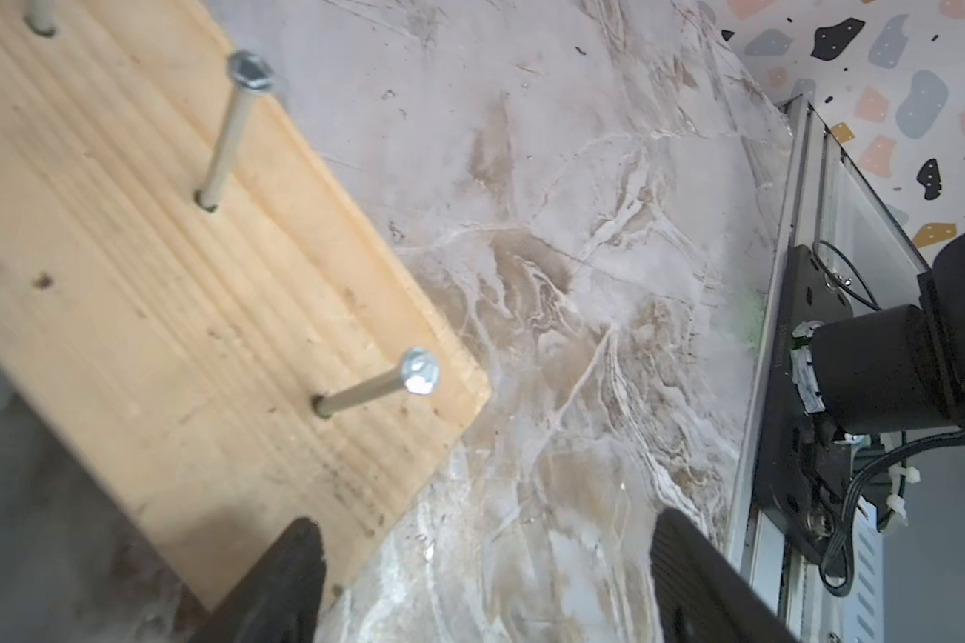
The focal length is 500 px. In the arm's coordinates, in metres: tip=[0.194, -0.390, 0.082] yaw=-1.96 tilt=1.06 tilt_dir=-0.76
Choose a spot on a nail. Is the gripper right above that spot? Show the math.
Nail: at (251, 73)
Where the gripper would land: (359, 537)
Offset right in the picture ≈ -0.059 m
Offset up in the picture ≈ 0.072 m
Picture right, in the arm's axes = (cos(yaw), sin(yaw)) = (cos(-1.96), sin(-1.96)) = (-0.379, -0.925)
Picture up, in the arm's axes = (-sin(yaw), cos(yaw)) = (0.925, -0.379)
Move = offset right × picture right + offset up × picture up = -0.059 × (-0.379, -0.925) + 0.072 × (0.925, -0.379) = (0.089, 0.027) m
Goal = tip + move = (0.194, -0.390) + (0.089, 0.027) = (0.283, -0.363) m
Length of the move = √(0.089² + 0.027²) = 0.093 m
Lined up (within 0.02 m)? 0.093 ≥ 0.02, so no
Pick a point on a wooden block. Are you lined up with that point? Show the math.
Wooden block: at (167, 323)
Where the gripper would land: (359, 537)
Offset right in the picture ≈ -0.061 m
Offset up in the picture ≈ 0.038 m
Picture right, in the arm's axes = (cos(yaw), sin(yaw)) = (cos(-1.96), sin(-1.96)) = (-0.379, -0.925)
Picture up, in the arm's axes = (-sin(yaw), cos(yaw)) = (0.925, -0.379)
Move = offset right × picture right + offset up × picture up = -0.061 × (-0.379, -0.925) + 0.038 × (0.925, -0.379) = (0.058, 0.042) m
Goal = tip + move = (0.194, -0.390) + (0.058, 0.042) = (0.252, -0.348) m
Length of the move = √(0.058² + 0.042²) = 0.072 m
Lined up (within 0.02 m)? 0.072 ≥ 0.02, so no
